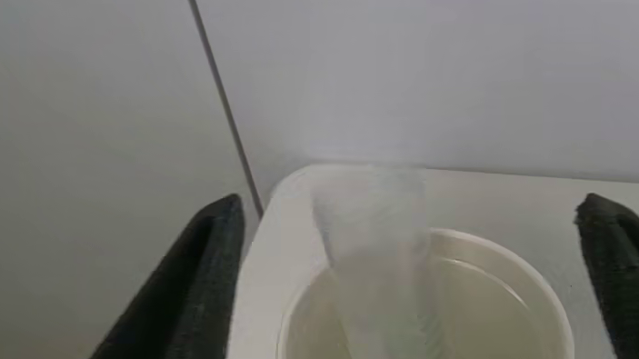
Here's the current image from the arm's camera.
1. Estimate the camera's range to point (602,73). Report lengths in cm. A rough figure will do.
27 cm.
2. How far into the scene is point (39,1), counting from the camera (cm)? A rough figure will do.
33 cm.
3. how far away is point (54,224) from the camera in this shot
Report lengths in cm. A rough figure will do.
51 cm.
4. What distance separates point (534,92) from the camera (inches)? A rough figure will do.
11 in.
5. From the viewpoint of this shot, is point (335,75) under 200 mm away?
No.
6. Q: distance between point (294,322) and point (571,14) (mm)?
186 mm.
